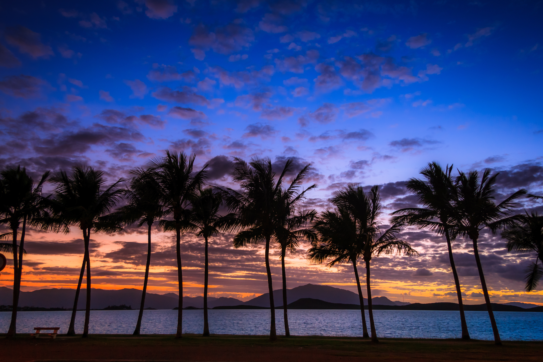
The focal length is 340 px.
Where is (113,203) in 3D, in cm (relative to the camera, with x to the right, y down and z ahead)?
(-1143, 162, 2461)

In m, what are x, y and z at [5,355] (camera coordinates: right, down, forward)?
(-10.23, 6.71, 13.09)

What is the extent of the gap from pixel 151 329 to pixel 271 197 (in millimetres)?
63814

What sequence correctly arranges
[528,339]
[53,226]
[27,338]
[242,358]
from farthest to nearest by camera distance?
[528,339]
[53,226]
[27,338]
[242,358]

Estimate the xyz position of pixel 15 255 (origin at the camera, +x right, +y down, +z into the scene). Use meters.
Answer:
(-17.71, 5.19, 23.58)

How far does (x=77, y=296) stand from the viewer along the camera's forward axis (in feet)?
82.9

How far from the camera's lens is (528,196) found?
19734 mm

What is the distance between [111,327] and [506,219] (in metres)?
82.9

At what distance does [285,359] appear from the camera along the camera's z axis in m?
12.9

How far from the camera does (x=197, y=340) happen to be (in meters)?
20.9

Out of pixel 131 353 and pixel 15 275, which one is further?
pixel 15 275

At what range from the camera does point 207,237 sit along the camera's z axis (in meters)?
27.0

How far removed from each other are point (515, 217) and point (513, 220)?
0.34 metres

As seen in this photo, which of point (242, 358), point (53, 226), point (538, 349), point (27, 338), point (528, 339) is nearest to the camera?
point (242, 358)

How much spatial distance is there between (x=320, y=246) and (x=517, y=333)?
6006 centimetres

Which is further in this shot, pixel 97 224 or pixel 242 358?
pixel 97 224

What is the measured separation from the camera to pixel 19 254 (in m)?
23.8

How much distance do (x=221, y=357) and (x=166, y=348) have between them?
4.62 m

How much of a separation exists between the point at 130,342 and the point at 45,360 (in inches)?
374

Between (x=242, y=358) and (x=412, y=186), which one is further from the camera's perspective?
(x=412, y=186)

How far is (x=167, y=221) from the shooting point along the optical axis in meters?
24.1

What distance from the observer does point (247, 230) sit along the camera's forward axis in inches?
920

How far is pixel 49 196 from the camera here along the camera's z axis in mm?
24500
